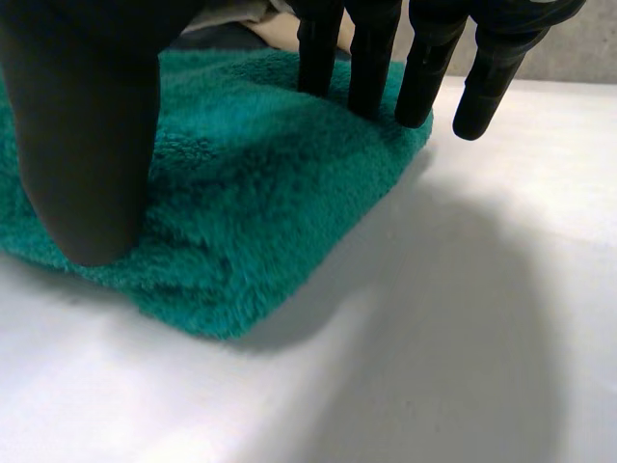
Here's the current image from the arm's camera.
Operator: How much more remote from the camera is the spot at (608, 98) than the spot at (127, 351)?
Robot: Taking the spot at (127, 351) as the reference, the spot at (608, 98) is farther away by 28.0 centimetres.
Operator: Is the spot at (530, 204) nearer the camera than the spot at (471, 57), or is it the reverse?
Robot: Of the spot at (530, 204) and the spot at (471, 57), the camera is closer to the spot at (530, 204).
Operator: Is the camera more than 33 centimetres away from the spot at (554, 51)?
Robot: Yes.
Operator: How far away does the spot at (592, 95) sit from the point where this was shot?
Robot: The image puts the spot at (592, 95) at a depth of 43.7 centimetres.
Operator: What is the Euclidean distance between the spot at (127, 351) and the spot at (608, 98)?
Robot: The spot at (608, 98) lies at a distance from the spot at (127, 351) of about 51.8 centimetres.
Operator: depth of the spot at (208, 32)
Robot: The distance between the lens and the spot at (208, 32) is 43.9 centimetres.
